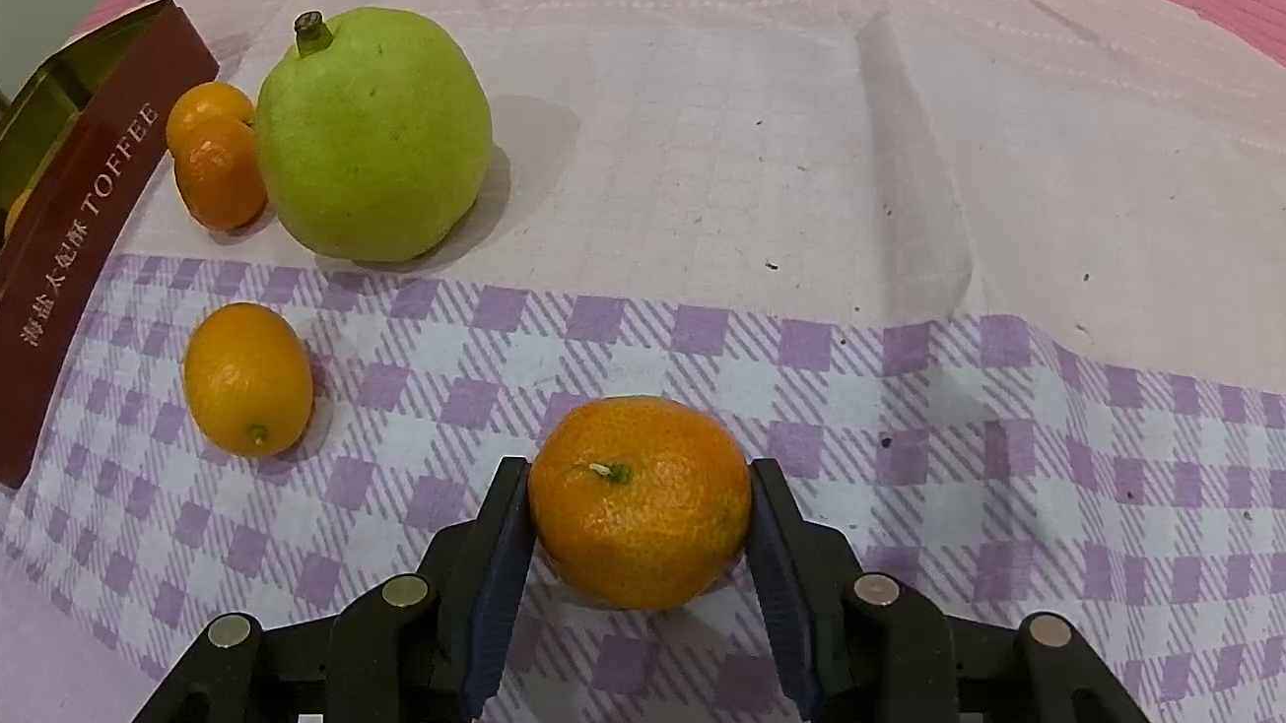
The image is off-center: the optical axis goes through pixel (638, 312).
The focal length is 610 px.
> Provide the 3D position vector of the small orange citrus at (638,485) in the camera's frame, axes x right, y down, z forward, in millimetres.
[0, 28, 100]
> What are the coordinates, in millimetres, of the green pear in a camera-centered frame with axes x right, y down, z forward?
[-58, -44, 122]
